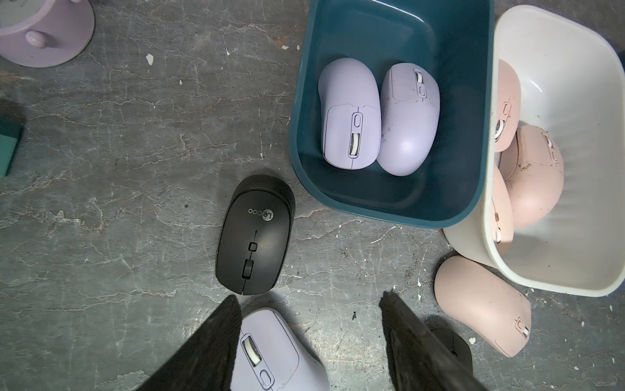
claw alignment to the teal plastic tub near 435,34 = right by 14 cm, up by 12 cm
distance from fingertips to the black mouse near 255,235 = 10 cm
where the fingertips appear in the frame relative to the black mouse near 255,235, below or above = below
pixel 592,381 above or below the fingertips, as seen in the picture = below
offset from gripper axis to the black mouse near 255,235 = left by 5 cm, down by 3 cm
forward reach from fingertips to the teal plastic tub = 24 cm
